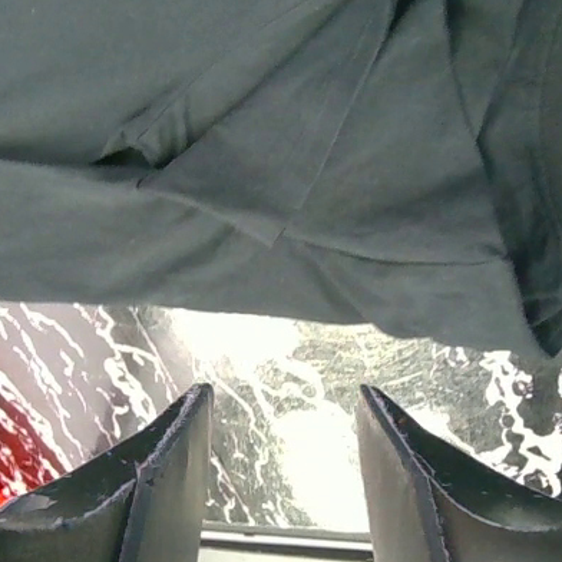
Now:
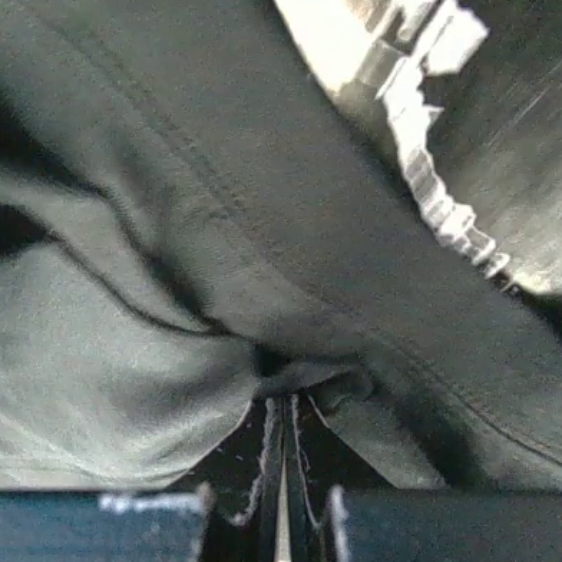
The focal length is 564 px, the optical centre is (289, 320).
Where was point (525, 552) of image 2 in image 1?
on the gripper
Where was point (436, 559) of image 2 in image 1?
on the gripper
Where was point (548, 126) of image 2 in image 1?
out of view
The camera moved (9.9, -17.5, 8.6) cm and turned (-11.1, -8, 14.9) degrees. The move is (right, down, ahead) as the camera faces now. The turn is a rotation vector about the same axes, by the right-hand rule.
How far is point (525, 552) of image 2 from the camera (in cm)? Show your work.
In image 1: it moves with the camera, so can't triangulate
Depth by eye ≈ 3.2 cm
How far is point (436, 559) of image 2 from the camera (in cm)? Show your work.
In image 1: it moves with the camera, so can't triangulate
Depth by eye ≈ 3.1 cm
